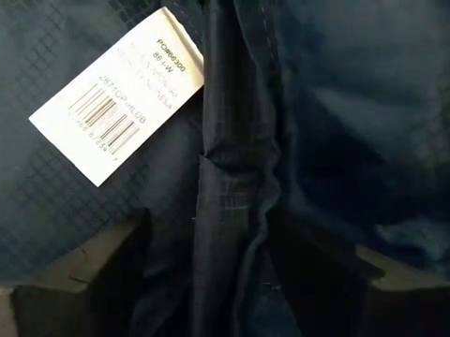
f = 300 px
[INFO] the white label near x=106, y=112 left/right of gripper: left
